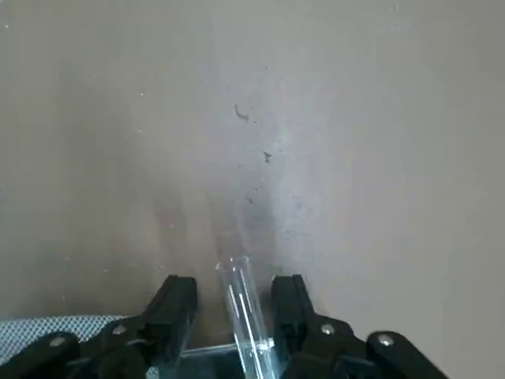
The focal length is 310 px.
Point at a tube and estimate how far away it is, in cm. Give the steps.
Pixel: (255, 347)
Edge pixels: (232, 324), (262, 315)
Span in the image = sqrt((262 - 232)**2 + (324 - 315)**2) = 31 px
Actual span ~ 2.0 cm
Distance from the camera = focal length * actual span / span in the image = 310 * 2.0 / 31 = 20.0 cm
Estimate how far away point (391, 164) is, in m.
0.210
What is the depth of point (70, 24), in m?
0.213
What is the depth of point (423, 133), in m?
0.212
